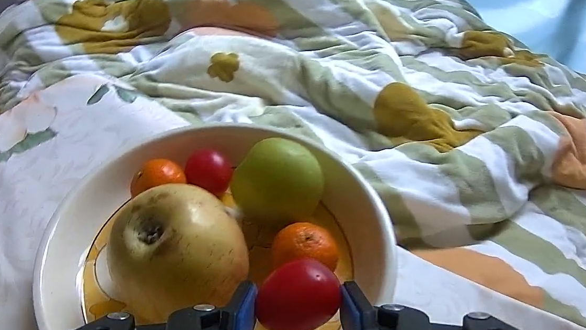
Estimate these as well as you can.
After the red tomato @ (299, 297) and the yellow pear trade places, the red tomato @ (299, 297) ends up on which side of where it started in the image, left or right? left
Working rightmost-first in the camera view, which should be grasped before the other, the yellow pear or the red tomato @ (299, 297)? the red tomato
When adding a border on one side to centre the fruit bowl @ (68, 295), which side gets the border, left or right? left
